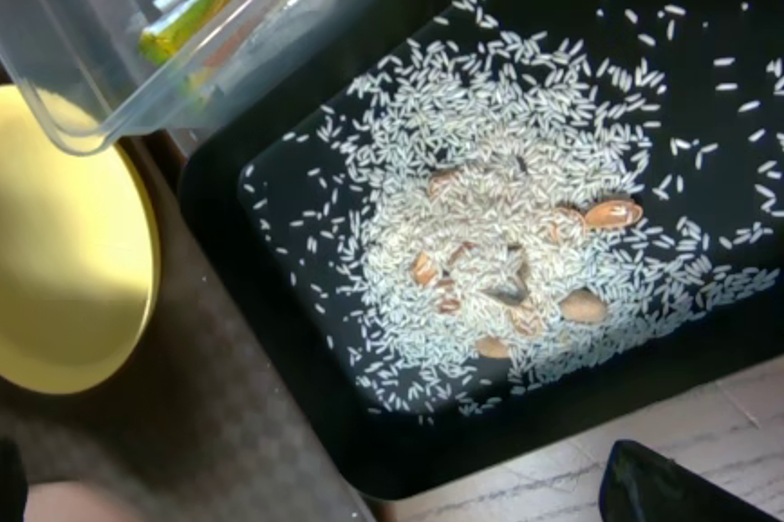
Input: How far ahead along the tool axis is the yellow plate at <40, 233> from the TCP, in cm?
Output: 26.9 cm from the fingertips.
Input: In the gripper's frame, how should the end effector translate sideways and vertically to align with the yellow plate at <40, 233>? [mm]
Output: It's 167 mm left and 57 mm down in the gripper's frame.
